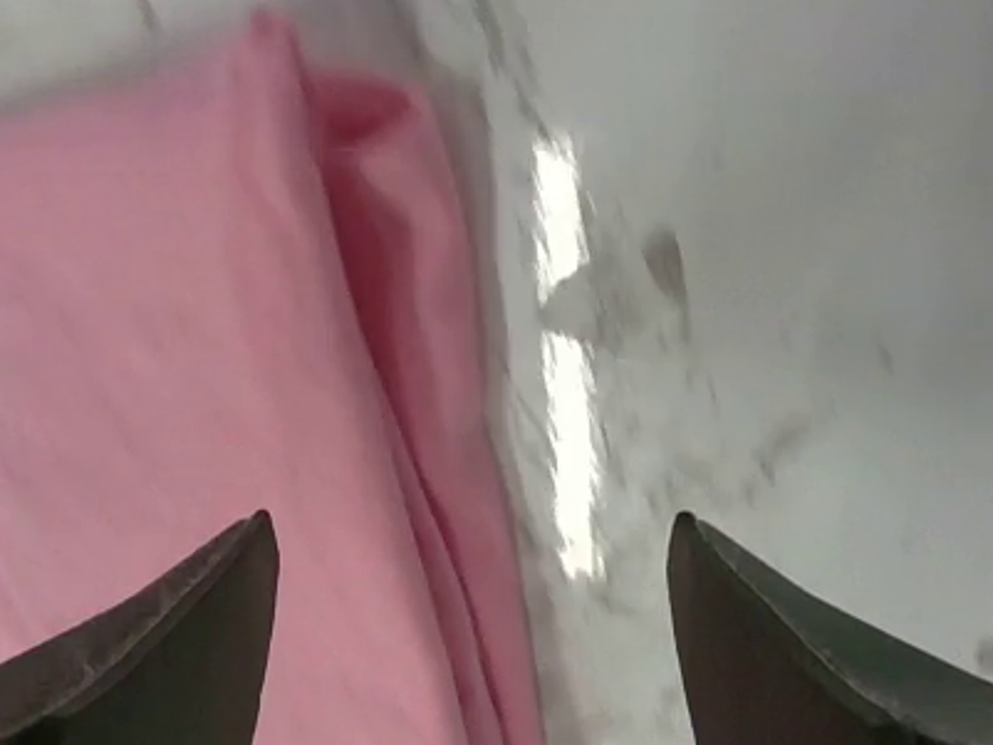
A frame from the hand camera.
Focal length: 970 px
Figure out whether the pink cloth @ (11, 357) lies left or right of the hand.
left
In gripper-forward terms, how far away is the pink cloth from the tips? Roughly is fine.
8 centimeters
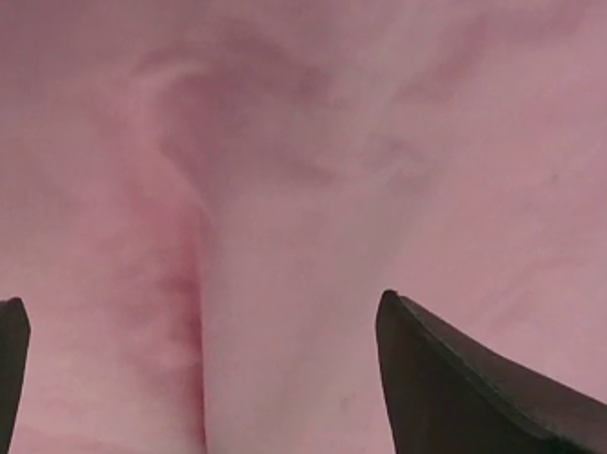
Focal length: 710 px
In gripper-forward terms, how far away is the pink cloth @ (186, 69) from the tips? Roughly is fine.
7 centimeters
